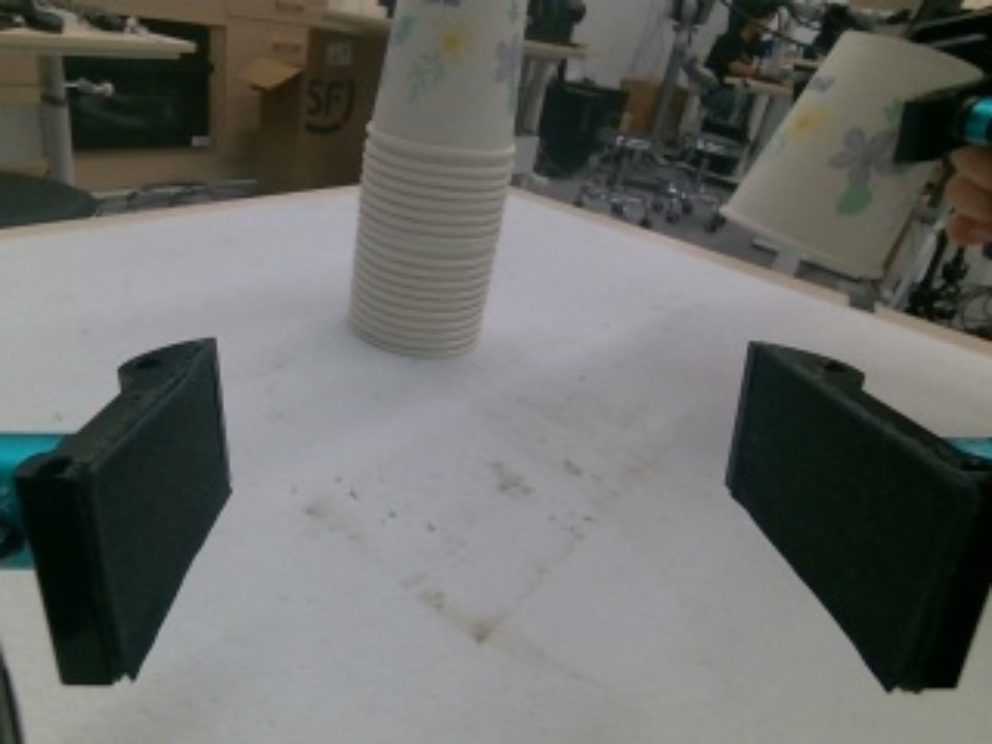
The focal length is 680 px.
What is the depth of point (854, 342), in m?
0.457
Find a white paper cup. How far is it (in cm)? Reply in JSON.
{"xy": [826, 196], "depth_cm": 26.4}
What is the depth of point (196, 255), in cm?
41.6
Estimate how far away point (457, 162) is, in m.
0.295
